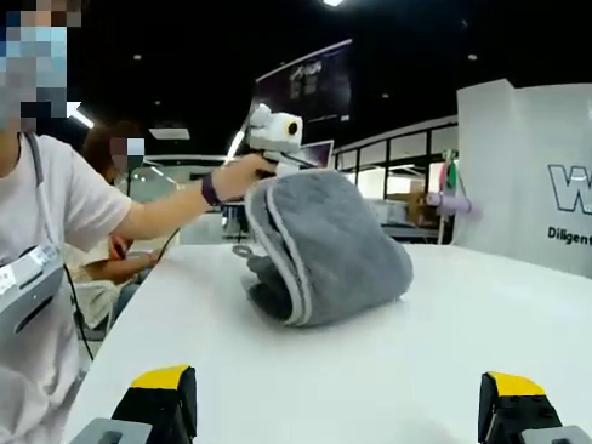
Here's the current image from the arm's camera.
What's the camera depth reading for the worktop at (439,366) in m? A rough figure will do. Return JSON. Answer: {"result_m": 0.15}
What's the distance from my viewpoint to pixel (299,136) in m? A rough figure will do. Return JSON. Answer: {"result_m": 0.42}
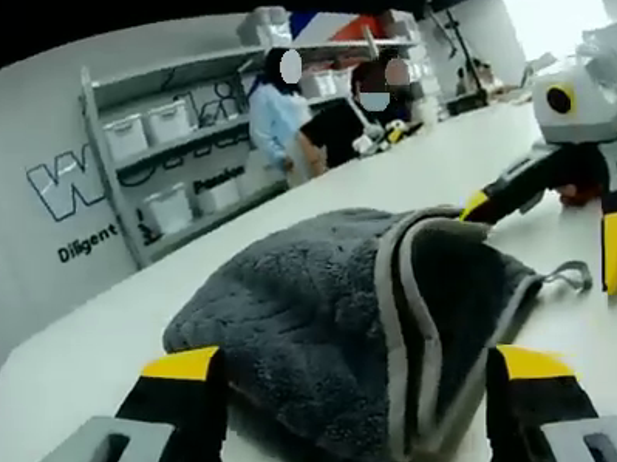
What's the camera depth reading for the dark grey towel at (348,309) in m? A rough figure will do. Return JSON. Answer: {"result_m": 0.11}
What's the distance from my viewpoint to pixel (265,181) in m? A rough figure will do. Return JSON. Answer: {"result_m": 2.52}
